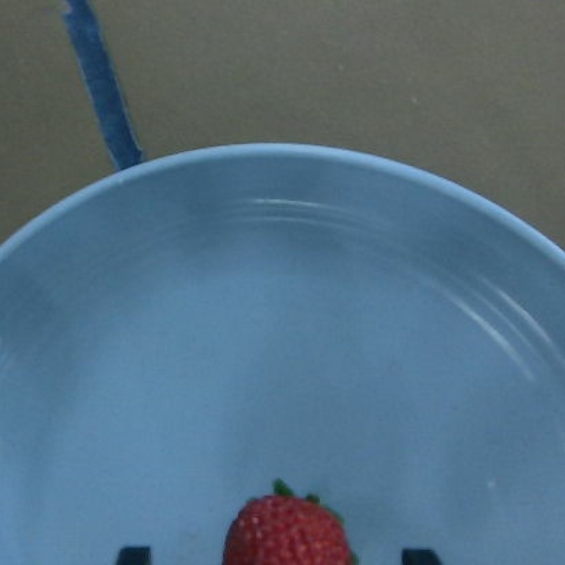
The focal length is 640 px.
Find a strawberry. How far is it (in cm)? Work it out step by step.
Position in the image: (283, 529)
Endpoints: (233, 522), (341, 522)
Size in pixels = 341 - 233 = 108 px
Actual size ≈ 2.5 cm
Distance from the camera = focal length × actual size / size in pixels = 640 × 2.5 / 108 = 14.8 cm
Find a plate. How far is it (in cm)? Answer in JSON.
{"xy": [227, 319], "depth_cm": 17.4}
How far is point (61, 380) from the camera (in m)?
0.18
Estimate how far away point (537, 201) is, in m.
0.17
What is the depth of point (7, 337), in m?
0.17
